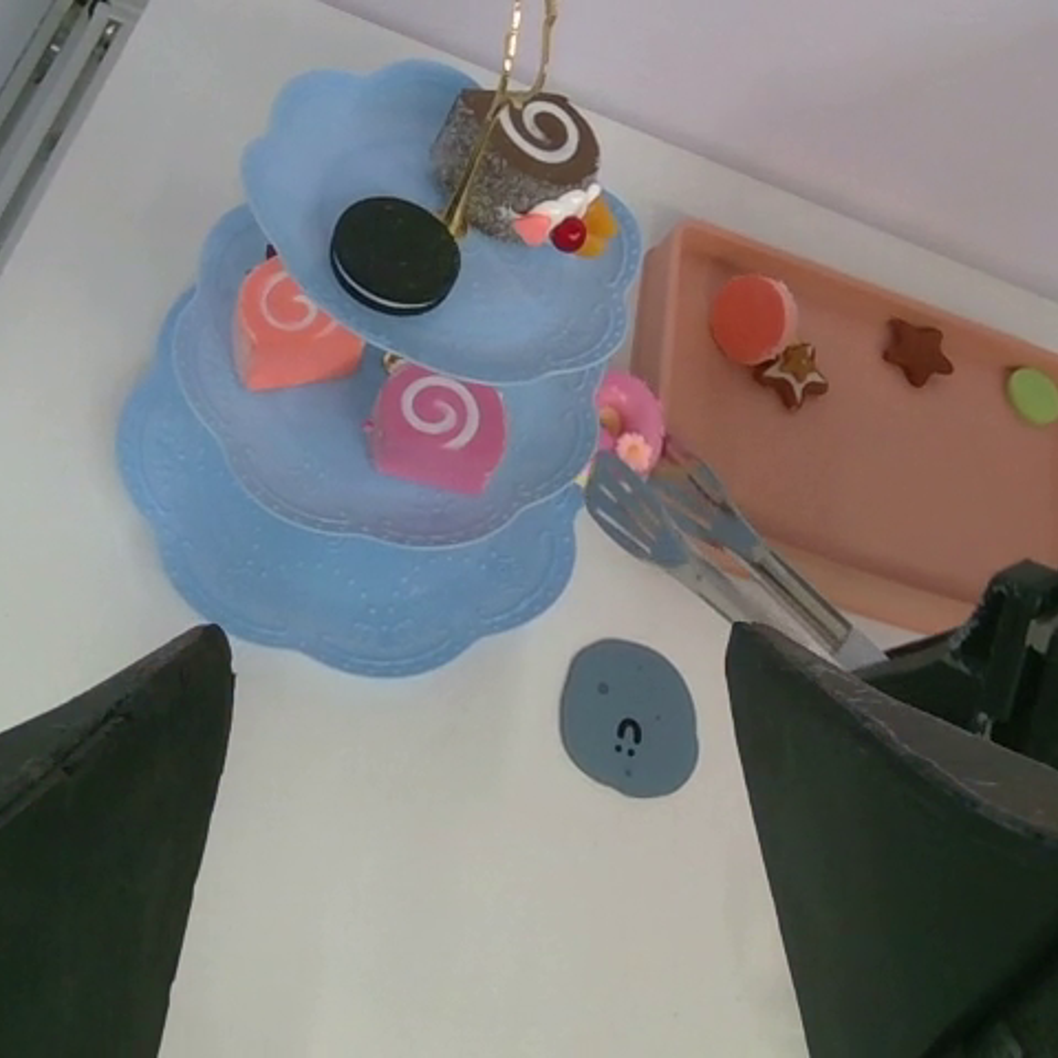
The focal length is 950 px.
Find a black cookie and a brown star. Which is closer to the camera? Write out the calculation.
Black cookie: at (391, 243), depth ~ 33.5 cm
Brown star: at (915, 353), depth ~ 66.4 cm
Comparison: 33.5 < 66.4
Answer: black cookie
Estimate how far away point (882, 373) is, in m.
0.659
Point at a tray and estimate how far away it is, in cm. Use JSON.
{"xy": [902, 486], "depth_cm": 62.8}
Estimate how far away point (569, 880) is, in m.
0.490
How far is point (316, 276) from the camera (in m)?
0.326
